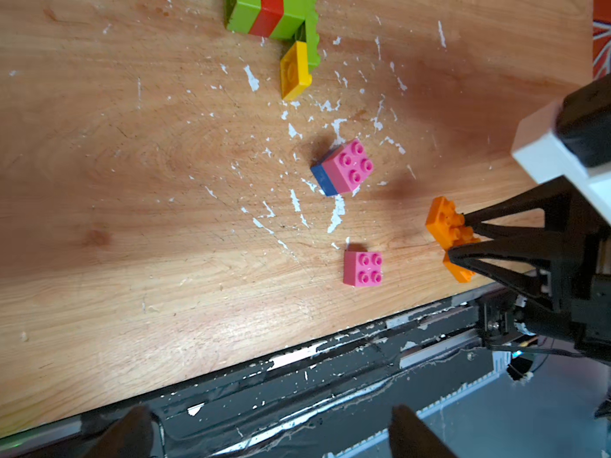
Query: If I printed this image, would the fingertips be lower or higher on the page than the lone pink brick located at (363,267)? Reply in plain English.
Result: The fingertips are lower in the image.
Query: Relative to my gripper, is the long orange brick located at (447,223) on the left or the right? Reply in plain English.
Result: To grasp the long orange brick located at (447,223), the jaws have to slide right.
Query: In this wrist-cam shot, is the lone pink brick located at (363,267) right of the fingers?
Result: yes
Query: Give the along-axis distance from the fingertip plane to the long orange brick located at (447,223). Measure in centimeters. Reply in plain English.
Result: Measured along the approach axis, the fingertips are short of the long orange brick located at (447,223) by 18.8 cm.
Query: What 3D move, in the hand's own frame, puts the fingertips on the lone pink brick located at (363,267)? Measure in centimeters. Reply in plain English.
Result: In the gripper's own frame, the offset from the fingertips to the lone pink brick located at (363,267) is 9.3 cm to the right, 5.2 cm down and 18.7 cm forward.
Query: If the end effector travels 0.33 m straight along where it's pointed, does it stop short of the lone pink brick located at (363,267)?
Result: no
